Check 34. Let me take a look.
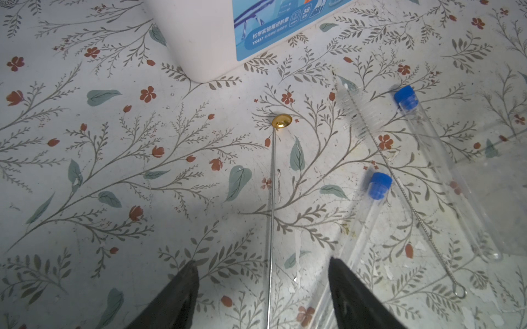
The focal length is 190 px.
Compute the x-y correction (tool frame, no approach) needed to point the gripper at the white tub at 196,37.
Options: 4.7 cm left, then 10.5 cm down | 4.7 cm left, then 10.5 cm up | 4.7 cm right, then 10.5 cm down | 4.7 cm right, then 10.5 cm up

4.7 cm left, then 10.5 cm up

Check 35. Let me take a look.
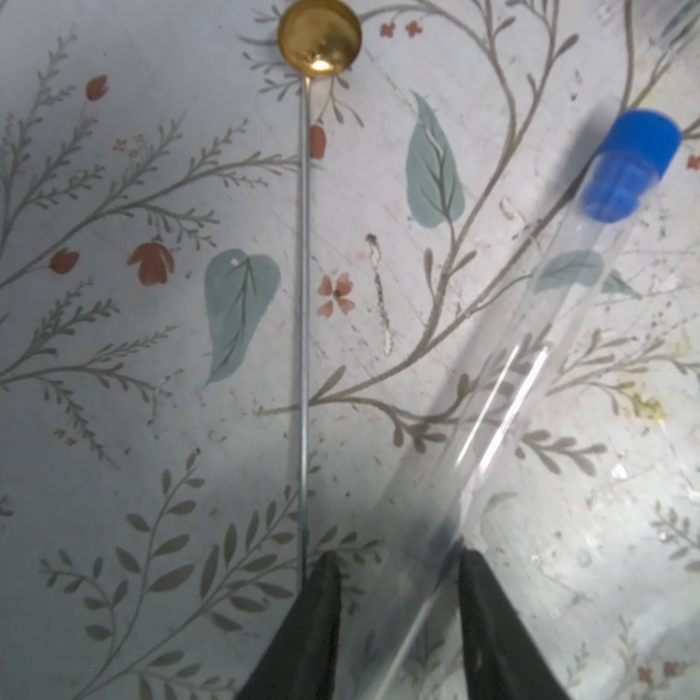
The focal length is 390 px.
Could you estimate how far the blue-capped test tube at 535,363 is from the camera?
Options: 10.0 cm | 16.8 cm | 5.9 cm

10.0 cm

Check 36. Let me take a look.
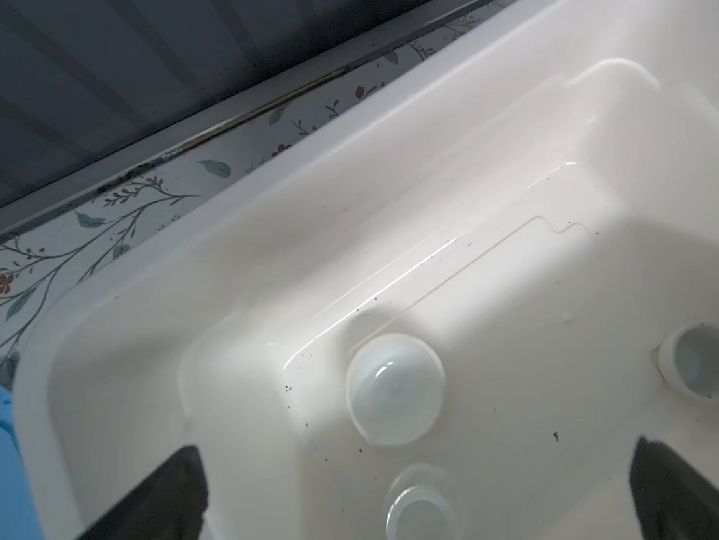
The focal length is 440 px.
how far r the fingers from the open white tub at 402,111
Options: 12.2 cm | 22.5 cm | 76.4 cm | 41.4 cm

12.2 cm

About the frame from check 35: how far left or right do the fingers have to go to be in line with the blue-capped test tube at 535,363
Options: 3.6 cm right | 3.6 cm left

3.6 cm right

